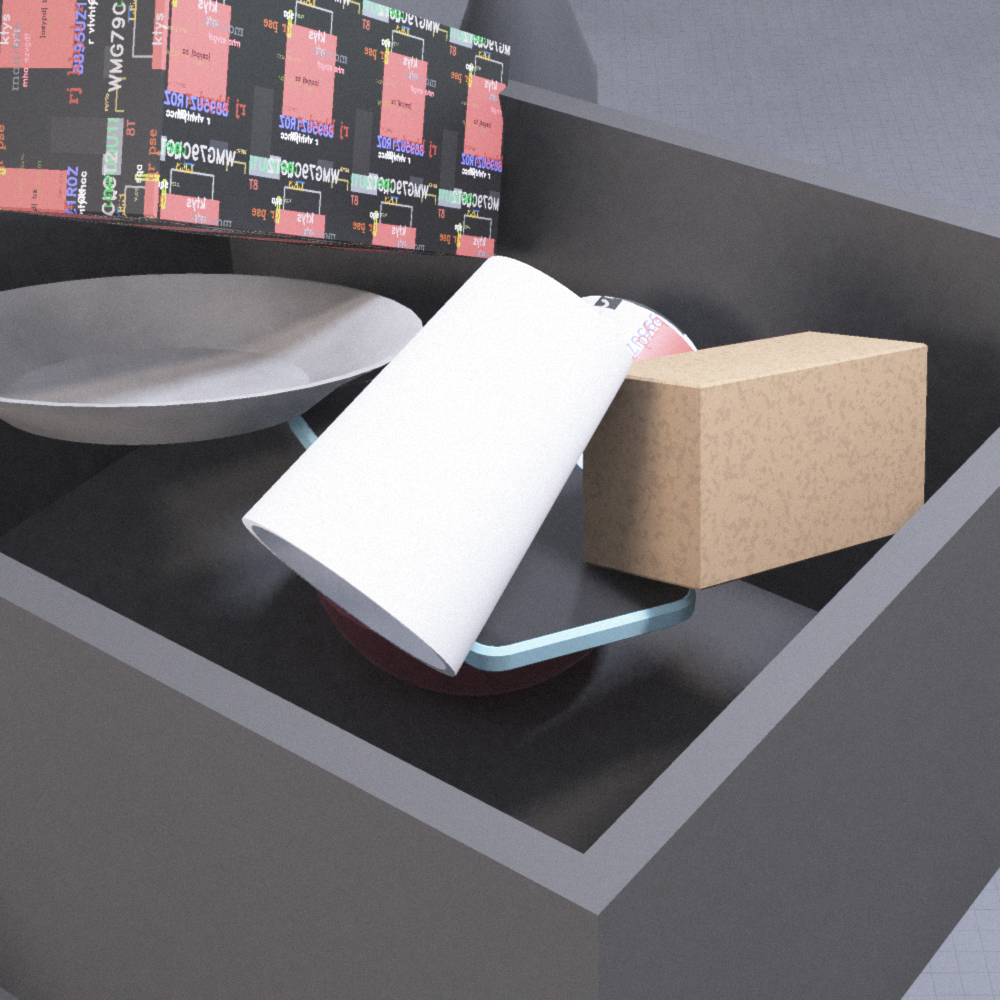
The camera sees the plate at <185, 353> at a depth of sixty-seven centimetres.
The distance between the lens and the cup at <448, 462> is forty-nine centimetres.
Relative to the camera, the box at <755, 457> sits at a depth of fifty-four centimetres.
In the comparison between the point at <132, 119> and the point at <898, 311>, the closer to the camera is the point at <132, 119>.
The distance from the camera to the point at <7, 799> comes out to fifty-three centimetres.
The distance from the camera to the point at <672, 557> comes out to fifty-four centimetres.
